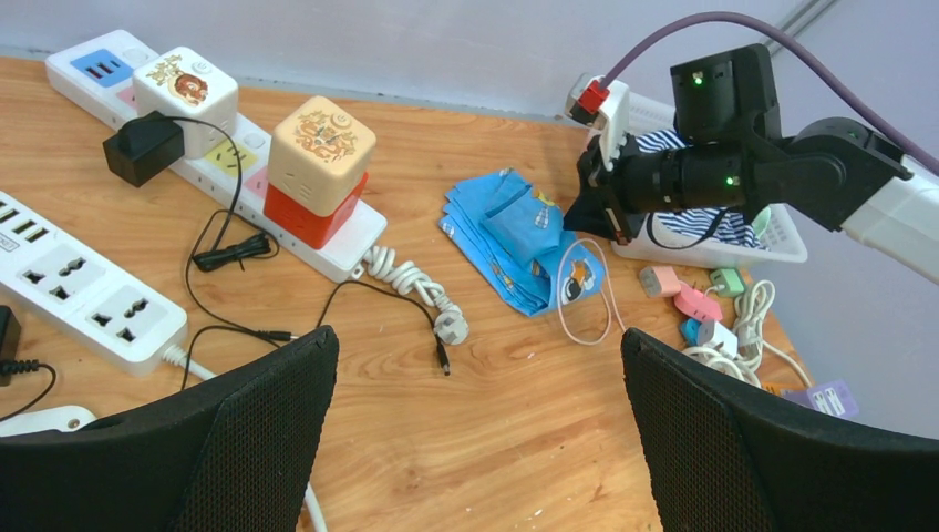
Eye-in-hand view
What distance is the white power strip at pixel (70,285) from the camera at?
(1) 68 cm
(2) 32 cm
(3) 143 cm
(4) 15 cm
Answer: 2
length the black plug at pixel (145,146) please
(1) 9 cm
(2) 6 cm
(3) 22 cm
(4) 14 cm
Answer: 2
